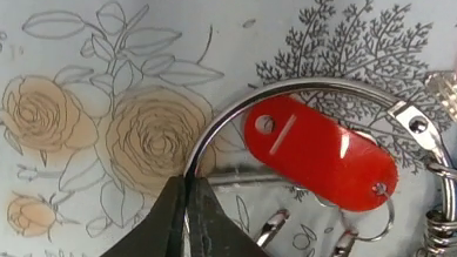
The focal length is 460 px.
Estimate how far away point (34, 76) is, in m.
0.148
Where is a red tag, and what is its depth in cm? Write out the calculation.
Position in the image: (343, 167)
Edge pixels: (248, 115), (390, 193)
Size in pixels = sqrt((390 - 248)^2 + (193 - 115)^2) = 162 px
Actual size ≈ 4.9 cm
Distance from the camera = focal length * actual size / size in pixels = 460 * 4.9 / 162 = 13.9 cm
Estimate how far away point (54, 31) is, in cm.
14.2
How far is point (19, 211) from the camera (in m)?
0.167
